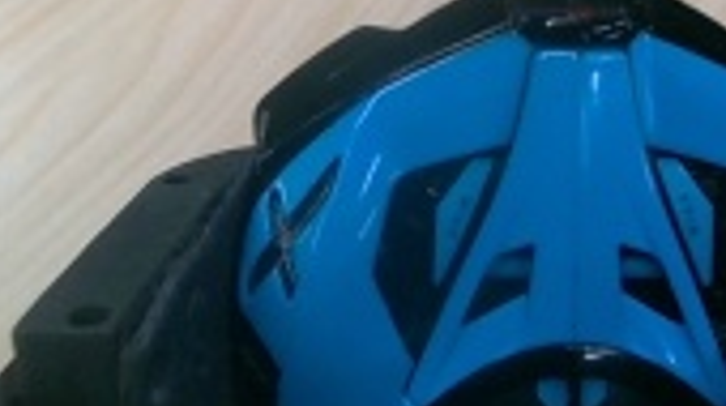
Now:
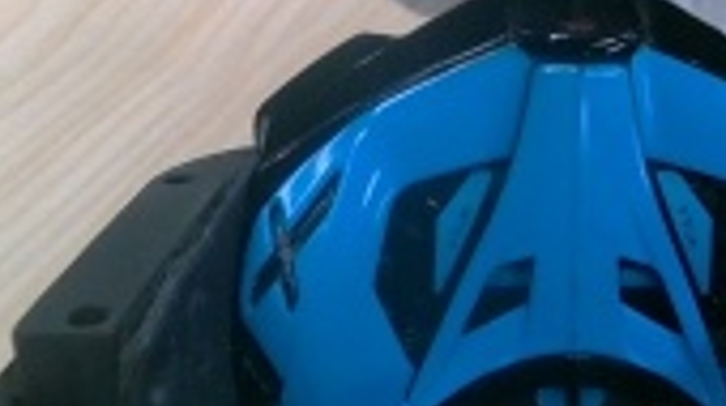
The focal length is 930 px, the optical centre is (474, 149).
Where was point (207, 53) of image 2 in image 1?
hidden
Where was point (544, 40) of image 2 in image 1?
moved
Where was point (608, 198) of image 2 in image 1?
moved
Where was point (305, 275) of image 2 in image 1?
moved
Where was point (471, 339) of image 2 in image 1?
moved
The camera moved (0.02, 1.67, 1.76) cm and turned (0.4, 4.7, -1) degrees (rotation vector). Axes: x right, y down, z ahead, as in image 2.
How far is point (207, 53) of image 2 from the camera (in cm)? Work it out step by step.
Same point in image 1: hidden, so can't triangulate
Depth ≈ 28.2 cm
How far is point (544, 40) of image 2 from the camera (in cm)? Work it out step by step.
Same point in image 1: it moved, so can't triangulate
Depth ≈ 7.8 cm
